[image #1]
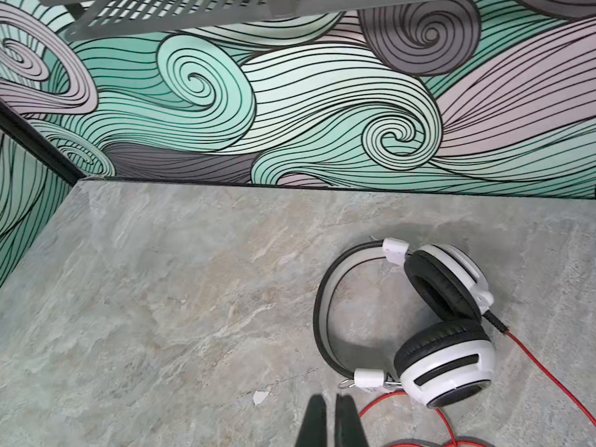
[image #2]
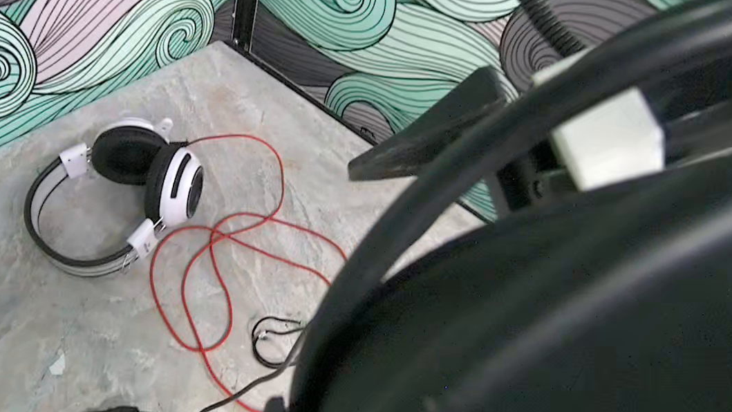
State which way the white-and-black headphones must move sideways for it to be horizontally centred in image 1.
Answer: left
